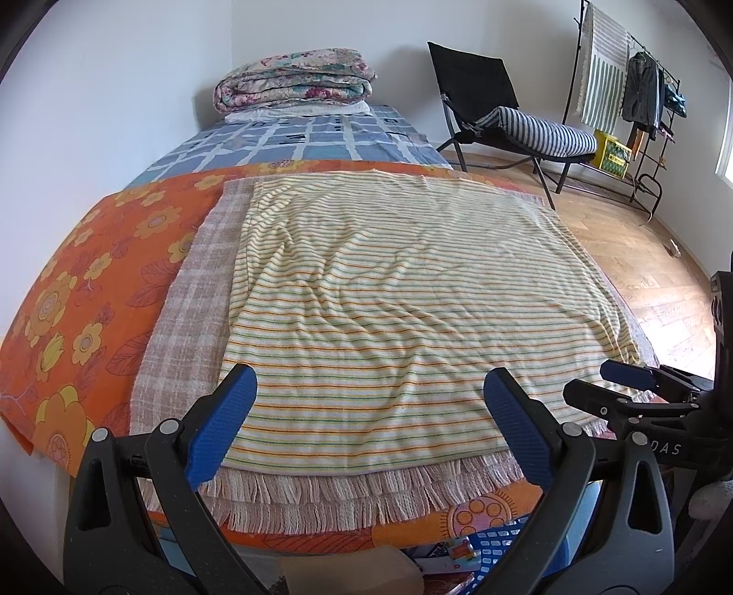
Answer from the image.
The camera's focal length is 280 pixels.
[INFO] the spot at (470, 129) to the striped cushion at (527, 128) straight line: 0.240 meters.
[INFO] line length the fringed checked blanket at (193, 311) to the striped yellow cloth at (403, 293): 0.222 meters.
[INFO] the striped cushion at (527, 128) camera depth: 0.778 meters.
[INFO] the spot at (470, 129) distance from lens: 0.940 meters.
[INFO] Distance (the spot at (172, 169), the spot at (517, 259)): 0.897 meters.
[INFO] the striped yellow cloth at (403, 293) camera range: 0.287 meters.
[INFO] the spot at (172, 169) vs the spot at (317, 370) closest: The spot at (317, 370).
[INFO] distance between the spot at (317, 370) and the spot at (342, 119): 1.118 meters.
